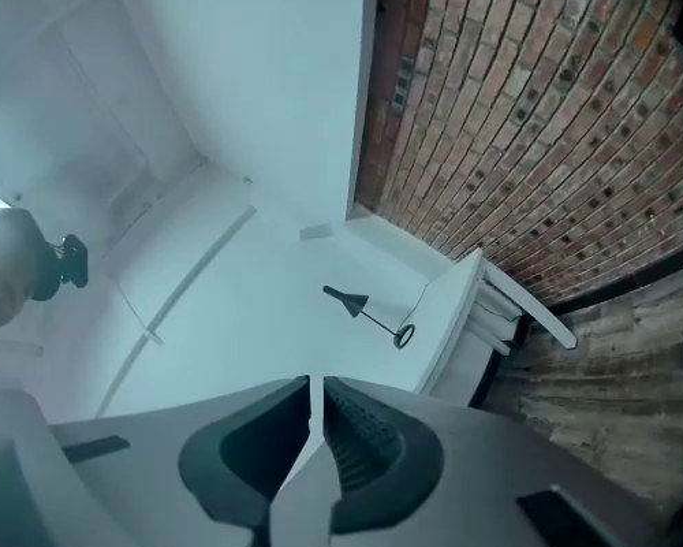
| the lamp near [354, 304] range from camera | 0.99m. |
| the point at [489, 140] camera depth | 0.56m. |
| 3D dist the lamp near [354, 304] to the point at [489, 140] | 0.86m. |
